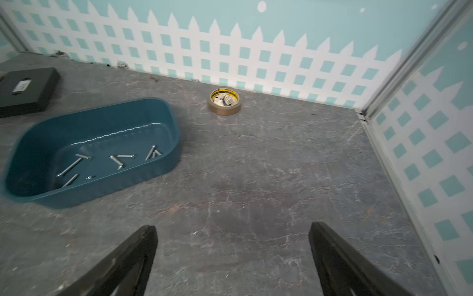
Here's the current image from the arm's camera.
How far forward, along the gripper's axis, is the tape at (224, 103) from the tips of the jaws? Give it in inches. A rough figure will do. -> About 15 in
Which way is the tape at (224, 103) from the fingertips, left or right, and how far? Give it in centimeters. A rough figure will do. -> 3 cm left
